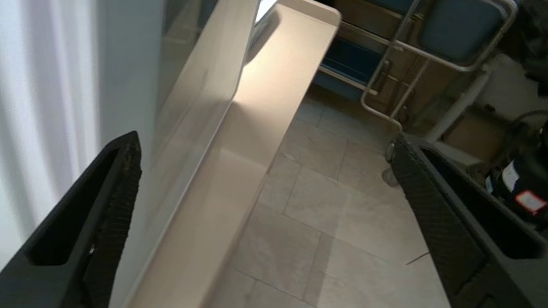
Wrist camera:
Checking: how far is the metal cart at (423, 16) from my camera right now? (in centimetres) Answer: 172 centimetres
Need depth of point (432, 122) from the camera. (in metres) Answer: 2.04 metres
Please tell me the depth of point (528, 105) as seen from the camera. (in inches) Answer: 69 inches
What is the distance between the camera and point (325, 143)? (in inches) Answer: 80 inches
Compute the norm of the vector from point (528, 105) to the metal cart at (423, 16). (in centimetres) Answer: 57 centimetres
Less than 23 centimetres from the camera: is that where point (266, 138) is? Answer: no
